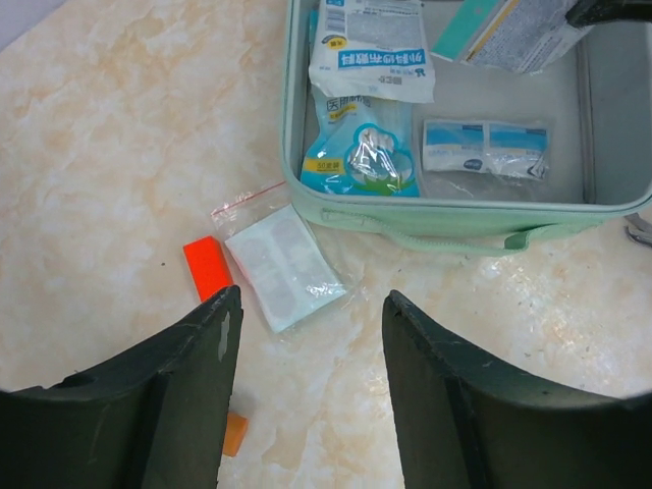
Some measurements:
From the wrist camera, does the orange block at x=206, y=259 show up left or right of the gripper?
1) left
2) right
1) left
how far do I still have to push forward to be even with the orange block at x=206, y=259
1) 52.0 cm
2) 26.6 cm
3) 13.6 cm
3) 13.6 cm
